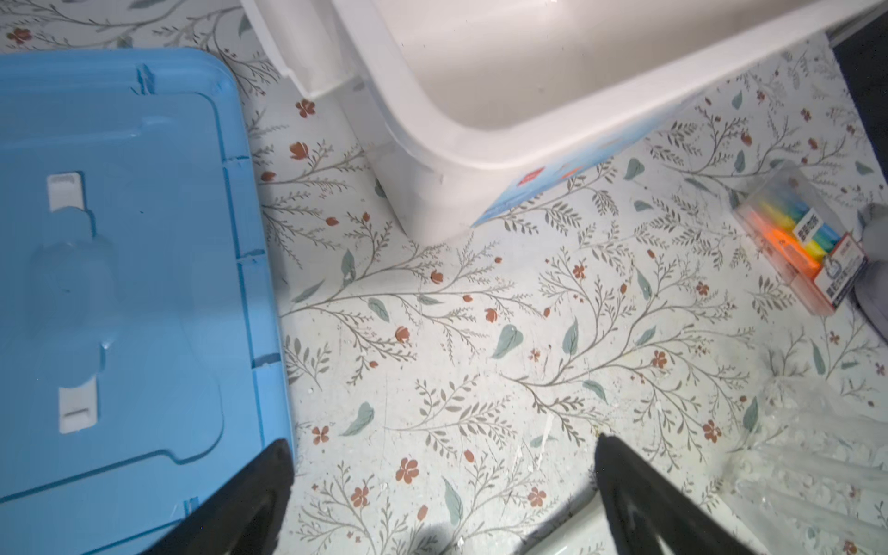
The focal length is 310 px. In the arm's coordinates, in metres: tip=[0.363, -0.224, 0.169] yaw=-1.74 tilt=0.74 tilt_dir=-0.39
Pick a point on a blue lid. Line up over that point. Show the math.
Blue lid: at (134, 288)
Where the gripper would land: (403, 401)
Error right in the image ≈ -0.188 m
Error up in the image ≈ 0.075 m
Image right, in the arm's axes = (cos(yaw), sin(yaw)) = (cos(-1.74), sin(-1.74)) = (-0.168, -0.986)
Image up, in the arm's axes = (-sin(yaw), cos(yaw)) = (0.986, -0.168)
Move = error right · image right + error up · image up = -0.188 · (-0.168, -0.986) + 0.075 · (0.986, -0.168) = (0.106, 0.173) m
New position = tip + move = (0.363, -0.224) + (0.106, 0.173) = (0.469, -0.051) m
Distance to move = √(0.106² + 0.173²) = 0.203 m
Lined up already (within 0.02 m)? 0.203 ≥ 0.02, so no
